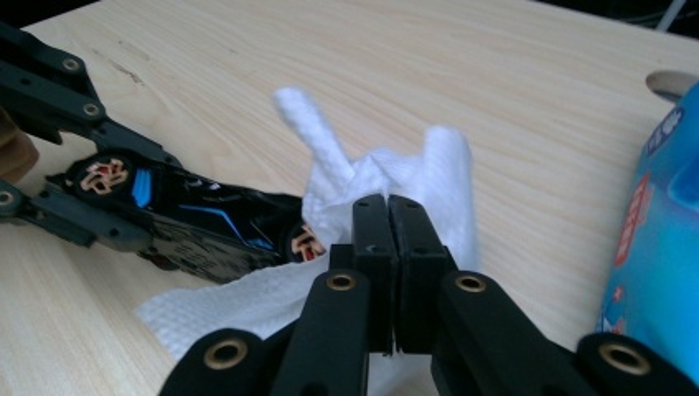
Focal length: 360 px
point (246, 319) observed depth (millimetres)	121
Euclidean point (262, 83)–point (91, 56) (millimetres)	184
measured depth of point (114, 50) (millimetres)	345
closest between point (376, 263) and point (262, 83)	point (376, 263)
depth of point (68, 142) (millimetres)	259
